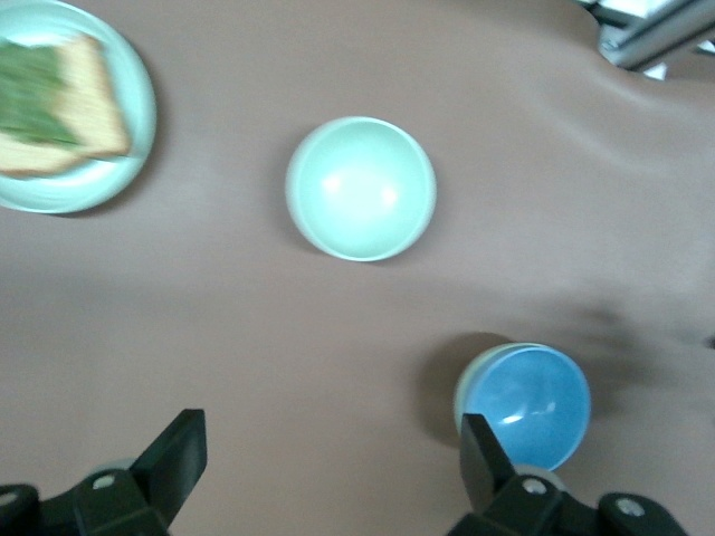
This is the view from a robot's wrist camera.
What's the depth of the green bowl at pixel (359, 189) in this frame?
The depth is 45.6 centimetres.

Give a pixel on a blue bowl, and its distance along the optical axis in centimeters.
(525, 404), 47.6 centimetres

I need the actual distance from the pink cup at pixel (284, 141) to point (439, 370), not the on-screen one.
I don't see a pink cup.

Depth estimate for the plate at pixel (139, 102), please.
It's roughly 42.6 centimetres from the lens.

